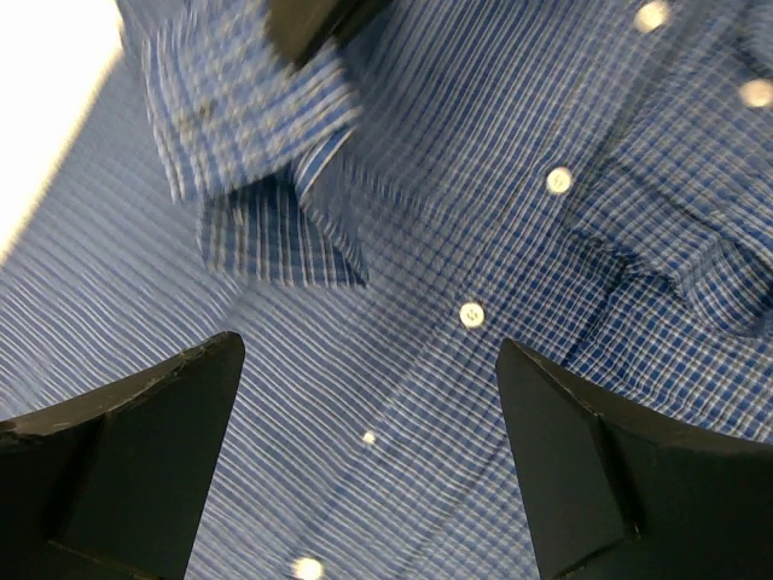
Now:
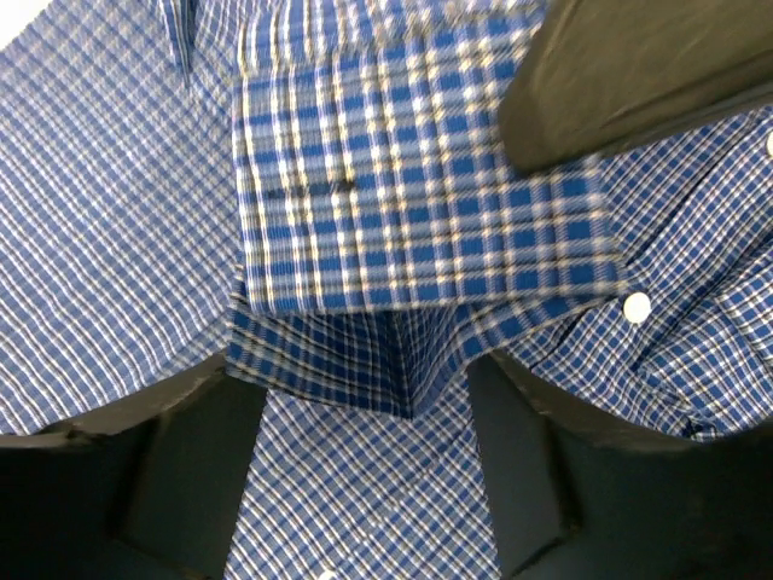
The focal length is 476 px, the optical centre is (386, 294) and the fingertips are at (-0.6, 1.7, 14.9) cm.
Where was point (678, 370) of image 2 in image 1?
[594, 217]
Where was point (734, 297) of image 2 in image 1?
[624, 147]
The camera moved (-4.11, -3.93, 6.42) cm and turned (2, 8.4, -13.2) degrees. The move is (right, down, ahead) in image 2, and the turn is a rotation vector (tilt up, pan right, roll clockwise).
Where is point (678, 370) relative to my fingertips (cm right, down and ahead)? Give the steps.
In image 1: (594, 217)
Lens distortion: small
With the camera's turn undone = (594, 217) rotated by (-2, -8.4, 13.2) degrees = (525, 276)
Disparity in x = 525 - 678 = -153 px
Pixels from centre = 525 - 386 = 139 px
Depth = (focal length * move right - pixels from centre * move ahead) / disparity = (476 * (-4.11) - 139 * 6.42) / (-153) = (-1956.36 - 892.38) / (-153) = -2848.74 / (-153) = 18.6 cm
Right of the camera = (x - centre x) * depth / focal length = (678 - 386) * 18.6 / 476 = 11.4 cm
Down from the camera = (y - centre y) * depth / focal length = (370 - 294) * 18.6 / 476 = 3.0 cm
From the fingertips = (right, down, depth) - fingertips = (11.4, 3.0, 18.6) - (-0.6, 1.7, 14.9) = (12.0, 1.3, 3.7) cm
Is that point where the fingertips would close? no
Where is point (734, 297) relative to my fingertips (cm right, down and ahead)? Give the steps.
In image 1: (624, 147)
Lens distortion: small
With the camera's turn undone = (624, 147) rotated by (-2, -8.4, 13.2) degrees = (564, 220)
Disparity in x = 564 - 734 = -170 px
Pixels from centre = 564 - 386 = 178 px
Depth = (focal length * move right - pixels from centre * move ahead) / disparity = (476 * (-4.11) - 178 * 6.42) / (-170) = (-1956.36 - 1142.76) / (-170) = -3099.12 / (-170) = 18.2 cm
Right of the camera: about 13.5 cm
Down from the camera: about 0.1 cm
From the fingertips = (right, down, depth) - fingertips = (13.5, 0.1, 18.2) - (-0.6, 1.7, 14.9) = (14.1, -1.6, 3.3) cm
Is that point where the fingertips would close? no
